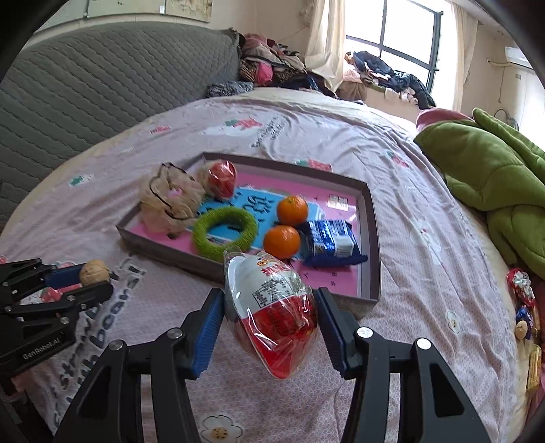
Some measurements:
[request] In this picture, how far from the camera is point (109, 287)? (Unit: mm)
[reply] about 138 mm
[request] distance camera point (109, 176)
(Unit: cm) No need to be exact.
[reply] about 34 cm
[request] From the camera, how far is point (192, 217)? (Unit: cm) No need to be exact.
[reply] about 24 cm
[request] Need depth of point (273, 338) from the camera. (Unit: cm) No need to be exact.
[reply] about 9 cm
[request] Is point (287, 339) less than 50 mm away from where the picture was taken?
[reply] no
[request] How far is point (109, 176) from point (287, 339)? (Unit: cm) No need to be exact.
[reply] about 47 cm
